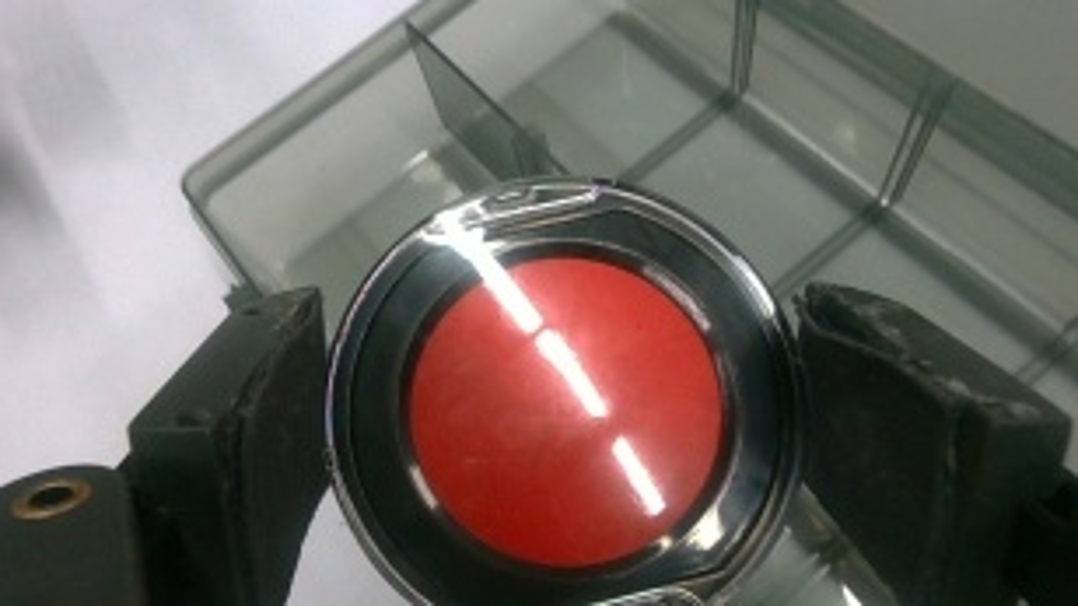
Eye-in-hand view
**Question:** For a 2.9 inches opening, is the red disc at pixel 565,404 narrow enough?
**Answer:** yes

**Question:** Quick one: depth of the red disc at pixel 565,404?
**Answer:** 0.087 metres from the camera.

